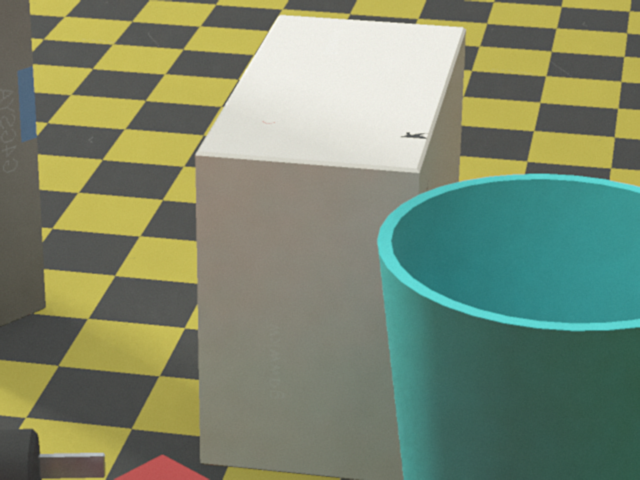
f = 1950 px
the spot at pixel x=336, y=67 ↔ the box seen at x=313, y=237 distance:
70 millimeters
real distance the spot at pixel x=215, y=417 to the spot at pixel x=225, y=176:
70 millimeters
the spot at pixel x=336, y=67 rearward offset from the spot at pixel x=427, y=419:
119 millimeters
the box seen at x=313, y=237 observed depth:
489 millimeters
